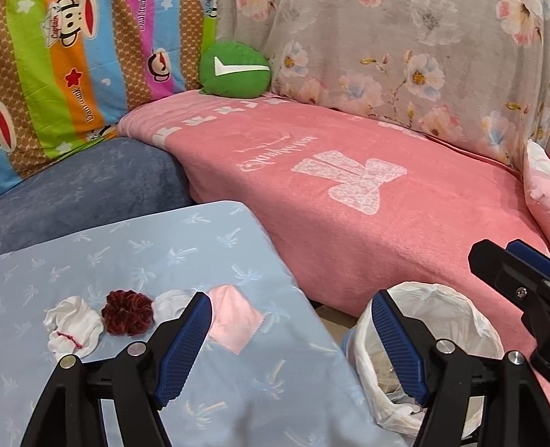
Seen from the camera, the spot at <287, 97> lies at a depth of 119 cm.
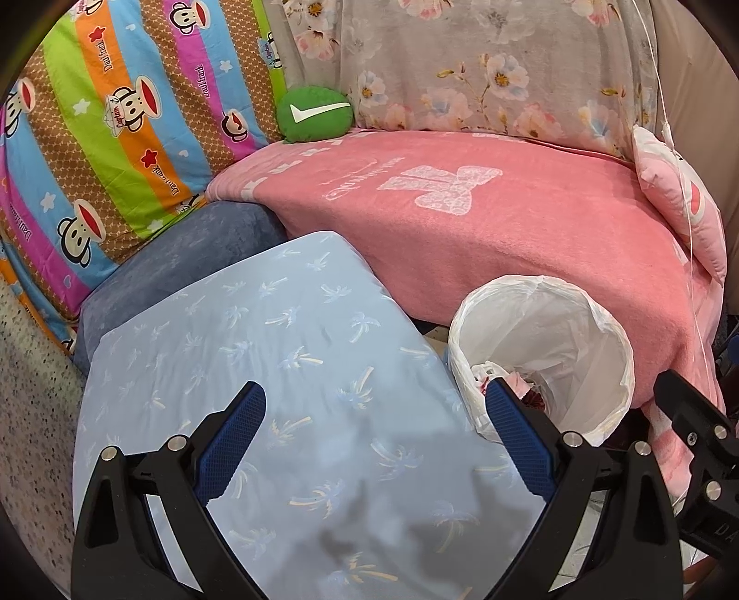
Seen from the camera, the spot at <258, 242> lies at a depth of 80 cm.
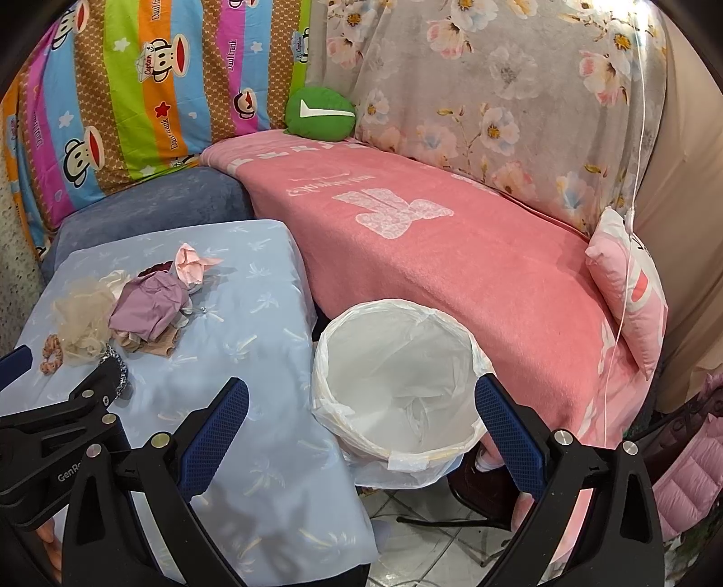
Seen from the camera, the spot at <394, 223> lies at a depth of 58 cm.
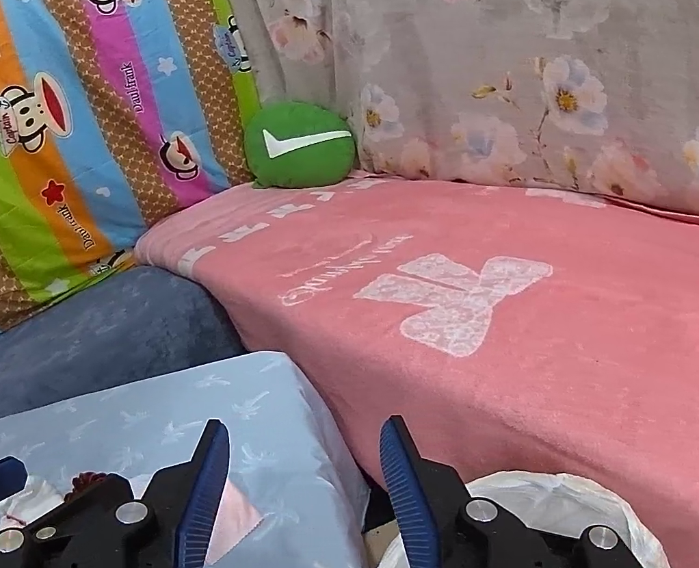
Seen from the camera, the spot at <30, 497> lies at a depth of 32 cm.
